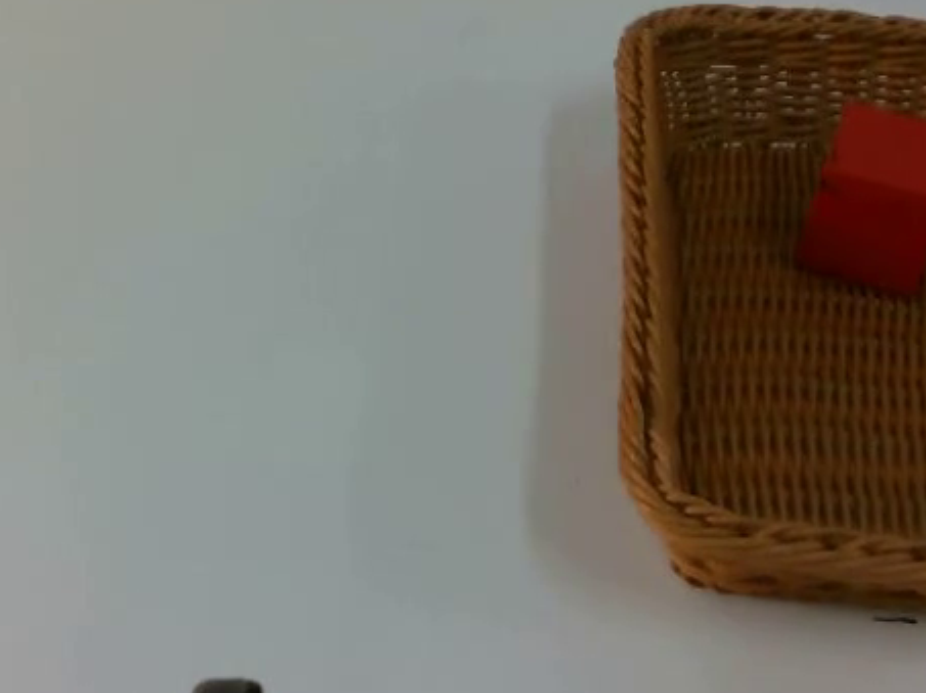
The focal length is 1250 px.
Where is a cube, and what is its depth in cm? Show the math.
Position in the image: (873, 203)
Edge pixels: (859, 287), (903, 112)
Size in the image = √((903 − 859)² + (287 − 112)²) = 180 px
True size ≈ 7.0 cm
Depth = focal length × true size / size in the image = 1250 × 7.0 / 180 = 48.6 cm
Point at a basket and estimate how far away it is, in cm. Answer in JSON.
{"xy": [638, 315], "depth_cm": 44.9}
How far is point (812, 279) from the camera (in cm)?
52.3
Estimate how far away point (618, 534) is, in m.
0.46
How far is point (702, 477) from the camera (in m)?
0.46
